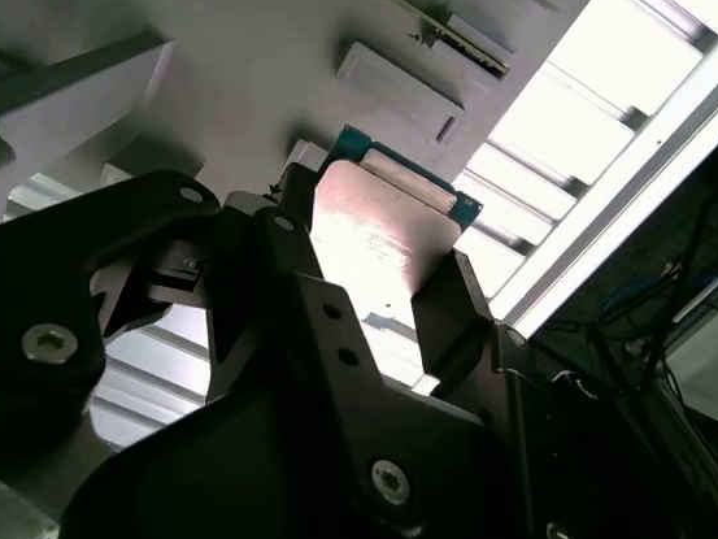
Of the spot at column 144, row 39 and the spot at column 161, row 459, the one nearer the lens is the spot at column 161, row 459.
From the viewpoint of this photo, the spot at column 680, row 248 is 118.7 centimetres away.
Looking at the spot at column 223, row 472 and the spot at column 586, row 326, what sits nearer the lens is the spot at column 223, row 472.
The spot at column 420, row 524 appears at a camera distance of 6.3 centimetres.
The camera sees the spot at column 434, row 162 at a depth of 24.5 centimetres.
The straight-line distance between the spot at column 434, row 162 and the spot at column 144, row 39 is 13.8 centimetres.
